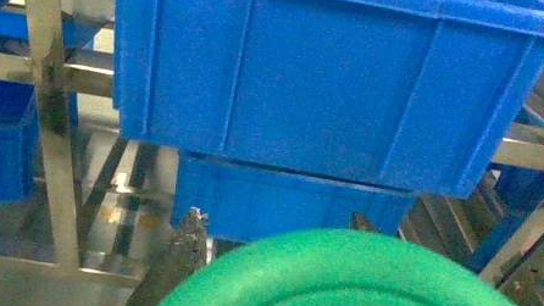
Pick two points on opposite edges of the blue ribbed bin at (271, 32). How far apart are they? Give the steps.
Actual size ≈ 32.3 cm
Edges: (118, 4), (534, 80)
Size in pixels = √((534 - 118)² + (80 - 4)²) = 423 px
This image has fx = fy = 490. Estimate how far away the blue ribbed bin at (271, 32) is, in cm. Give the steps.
Distance from the camera = focal length · actual size / size in pixels = 490 · 32.3 / 423 = 37.4 cm
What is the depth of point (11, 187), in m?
0.883
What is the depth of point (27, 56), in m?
0.550
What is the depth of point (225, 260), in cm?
7.6
